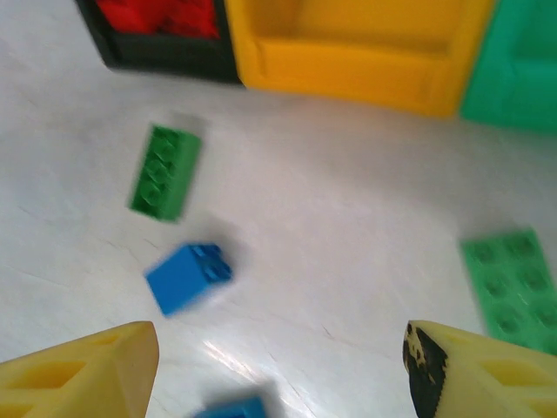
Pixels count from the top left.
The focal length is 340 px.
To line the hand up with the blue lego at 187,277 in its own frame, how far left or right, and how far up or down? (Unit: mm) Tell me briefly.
The gripper should go 55 millimetres left and 57 millimetres down.
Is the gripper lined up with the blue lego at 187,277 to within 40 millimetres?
Nope.
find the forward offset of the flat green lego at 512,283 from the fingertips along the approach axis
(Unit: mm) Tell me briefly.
Close to 59 millimetres.
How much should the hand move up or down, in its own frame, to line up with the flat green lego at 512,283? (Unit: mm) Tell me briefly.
Move the gripper 28 millimetres down.
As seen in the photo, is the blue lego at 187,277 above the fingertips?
Yep.
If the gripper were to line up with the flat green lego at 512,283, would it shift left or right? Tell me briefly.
Looks like right.
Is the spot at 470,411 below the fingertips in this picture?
Yep.
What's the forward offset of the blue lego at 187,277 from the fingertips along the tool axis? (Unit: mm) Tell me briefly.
Estimated 101 millimetres.
